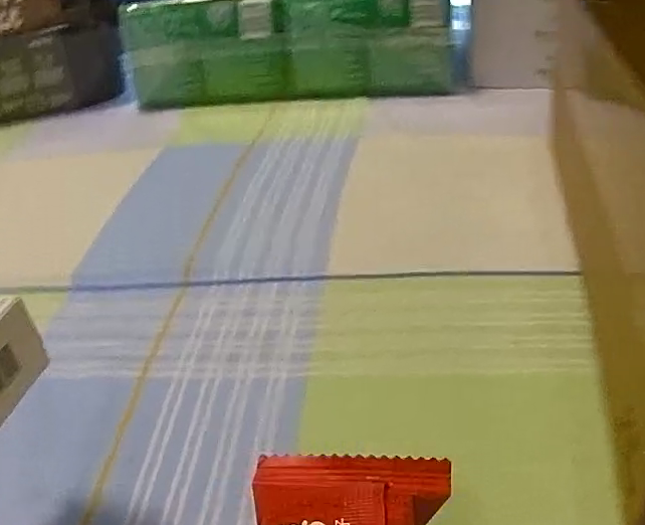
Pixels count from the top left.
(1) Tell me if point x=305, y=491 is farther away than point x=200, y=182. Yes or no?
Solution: No
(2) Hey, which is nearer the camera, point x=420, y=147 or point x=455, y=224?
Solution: point x=455, y=224
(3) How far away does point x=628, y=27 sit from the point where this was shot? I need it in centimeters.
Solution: 43.7
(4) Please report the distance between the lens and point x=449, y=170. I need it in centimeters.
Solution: 48.0
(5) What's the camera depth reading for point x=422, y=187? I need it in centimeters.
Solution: 46.3
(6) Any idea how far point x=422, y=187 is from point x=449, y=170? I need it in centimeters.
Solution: 3.0
